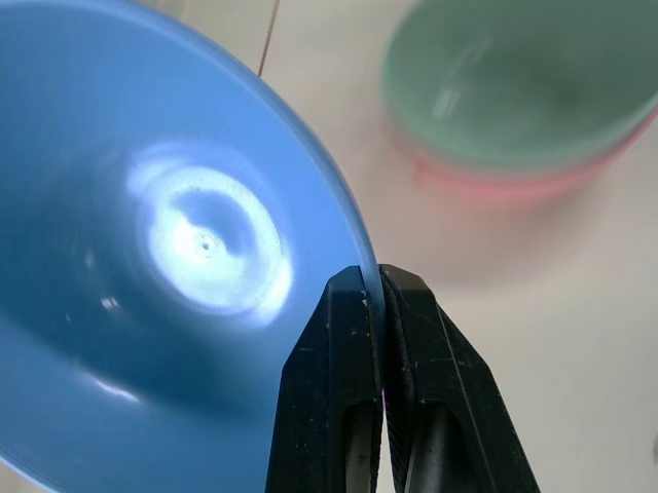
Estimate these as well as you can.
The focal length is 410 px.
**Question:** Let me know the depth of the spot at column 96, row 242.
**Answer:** approximately 0.138 meters

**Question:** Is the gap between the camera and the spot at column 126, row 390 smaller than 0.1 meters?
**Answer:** no

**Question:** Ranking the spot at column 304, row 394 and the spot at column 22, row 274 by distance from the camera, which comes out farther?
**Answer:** the spot at column 22, row 274

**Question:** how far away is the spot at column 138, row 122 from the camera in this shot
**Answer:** approximately 0.114 meters

